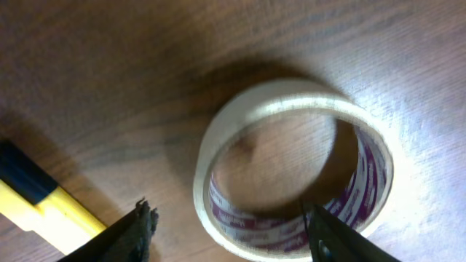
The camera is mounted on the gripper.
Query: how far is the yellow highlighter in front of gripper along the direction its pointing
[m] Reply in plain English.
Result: That'd be 0.016 m.
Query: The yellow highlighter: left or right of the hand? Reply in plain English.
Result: Left!
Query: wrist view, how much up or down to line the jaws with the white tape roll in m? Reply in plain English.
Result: Go 0.034 m down.
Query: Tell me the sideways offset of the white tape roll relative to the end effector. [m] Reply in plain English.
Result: It comes to 0.017 m right.
